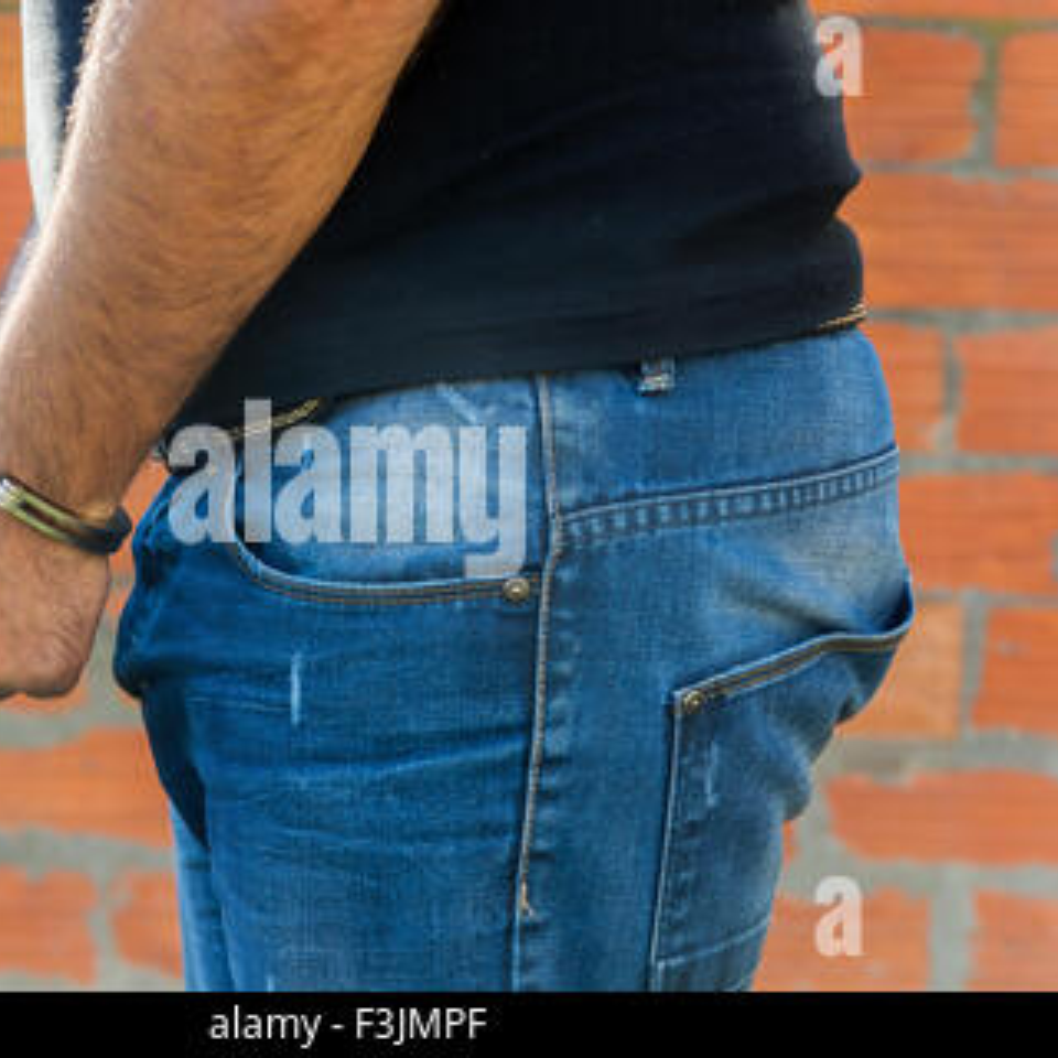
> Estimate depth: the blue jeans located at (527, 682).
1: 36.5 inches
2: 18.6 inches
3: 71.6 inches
1: 36.5 inches
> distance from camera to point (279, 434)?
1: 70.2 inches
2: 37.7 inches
2: 37.7 inches
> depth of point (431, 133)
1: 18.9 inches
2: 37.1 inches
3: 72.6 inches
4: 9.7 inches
2: 37.1 inches
